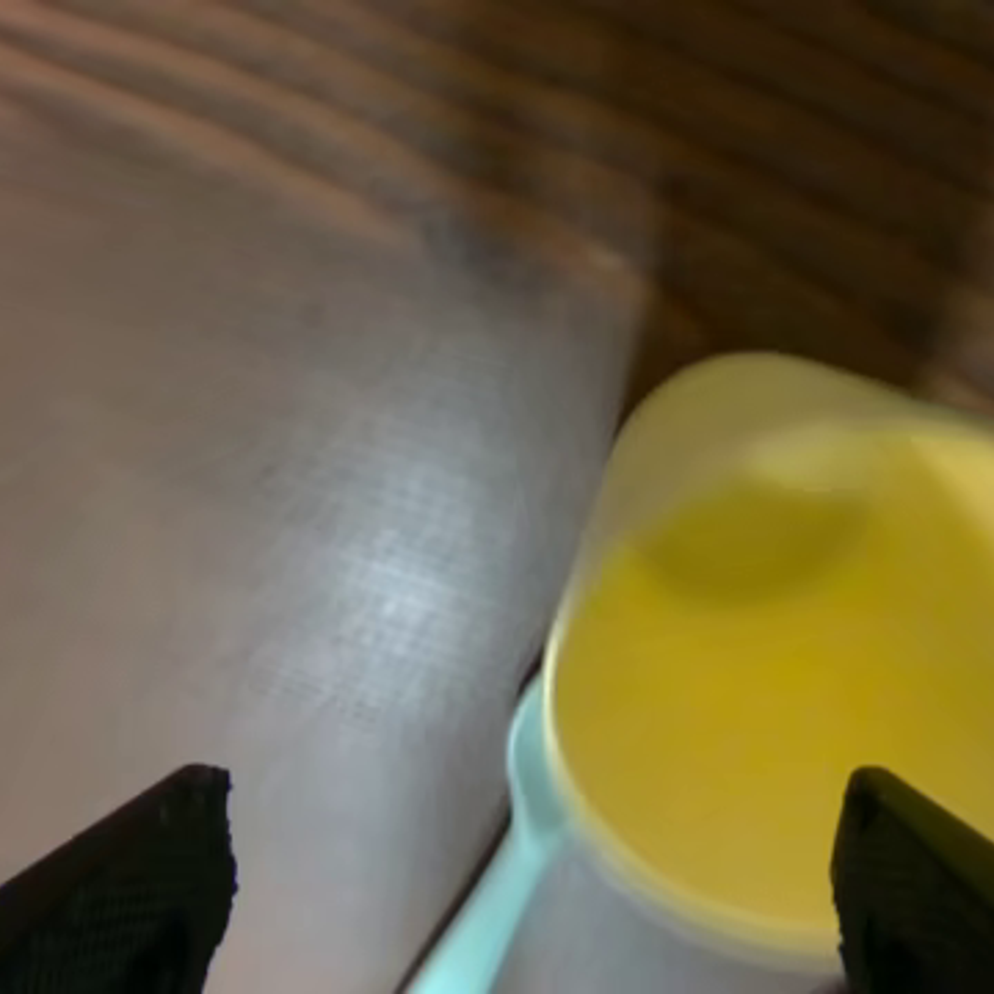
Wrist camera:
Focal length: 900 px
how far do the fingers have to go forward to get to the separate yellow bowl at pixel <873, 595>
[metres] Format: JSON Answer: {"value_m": 0.072}
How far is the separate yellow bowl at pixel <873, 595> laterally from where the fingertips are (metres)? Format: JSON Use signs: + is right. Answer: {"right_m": 0.067}
